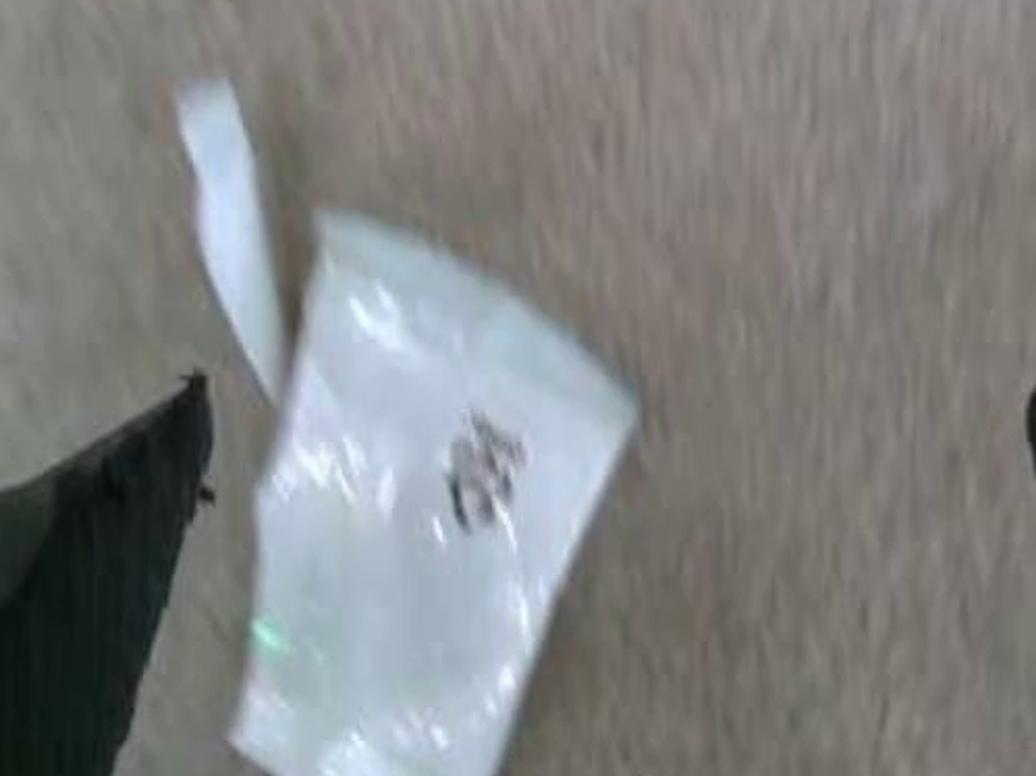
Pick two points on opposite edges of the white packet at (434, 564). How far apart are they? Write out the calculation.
True size ≈ 5.5 cm
Edge pixels: (259, 500), (551, 608)
Size in the image = √((551 − 259)² + (608 − 500)²) = 311 px
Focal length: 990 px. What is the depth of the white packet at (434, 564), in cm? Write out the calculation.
Distance = focal length × true size / size in the image = 990 × 5.5 / 311 = 17.5 cm
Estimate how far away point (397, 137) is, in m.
0.192
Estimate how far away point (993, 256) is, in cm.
18.4
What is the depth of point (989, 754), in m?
0.177
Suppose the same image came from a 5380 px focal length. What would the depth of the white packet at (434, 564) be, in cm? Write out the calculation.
Distance = focal length × true size / size in the image = 5380 × 5.5 / 311 = 95.1 cm
